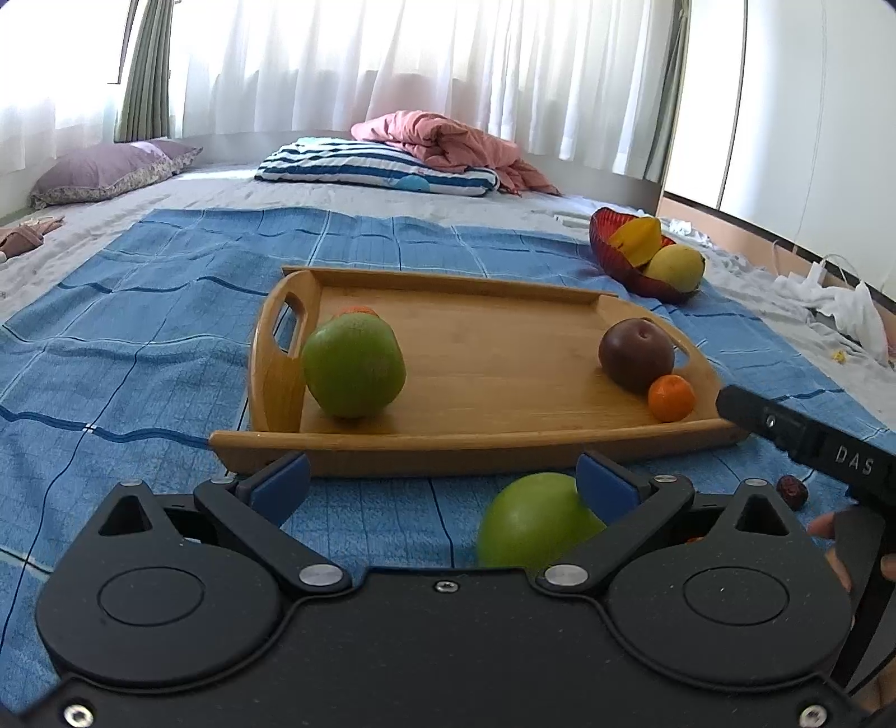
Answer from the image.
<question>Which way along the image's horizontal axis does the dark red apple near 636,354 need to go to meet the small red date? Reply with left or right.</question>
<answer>right</answer>
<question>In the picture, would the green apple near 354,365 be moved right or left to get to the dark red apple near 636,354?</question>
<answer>right</answer>
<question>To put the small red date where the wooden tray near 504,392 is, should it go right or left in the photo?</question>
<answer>left</answer>
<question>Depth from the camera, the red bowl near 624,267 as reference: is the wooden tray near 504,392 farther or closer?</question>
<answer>closer</answer>
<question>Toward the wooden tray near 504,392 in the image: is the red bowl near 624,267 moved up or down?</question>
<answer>down</answer>
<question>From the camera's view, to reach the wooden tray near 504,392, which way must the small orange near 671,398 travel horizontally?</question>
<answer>left</answer>
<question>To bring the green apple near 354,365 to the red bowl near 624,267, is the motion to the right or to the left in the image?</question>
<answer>right</answer>
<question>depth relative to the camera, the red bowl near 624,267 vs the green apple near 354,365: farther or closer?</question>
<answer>farther</answer>
